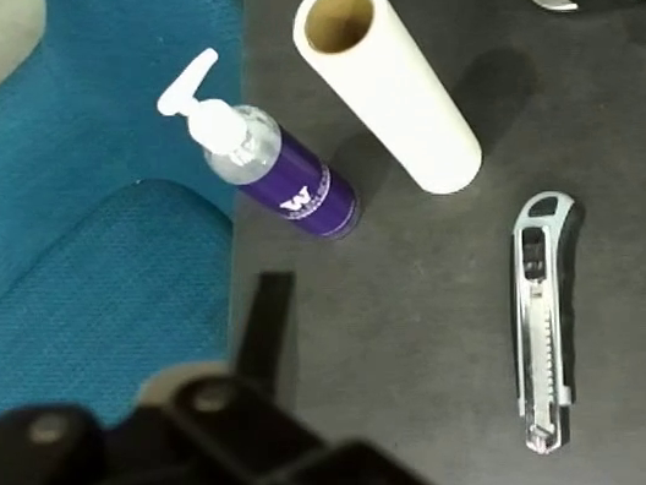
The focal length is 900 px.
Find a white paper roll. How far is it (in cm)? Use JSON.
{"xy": [356, 47], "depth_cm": 46.1}
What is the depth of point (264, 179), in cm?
55.8
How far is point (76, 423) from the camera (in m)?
0.11
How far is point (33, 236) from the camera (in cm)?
131.9
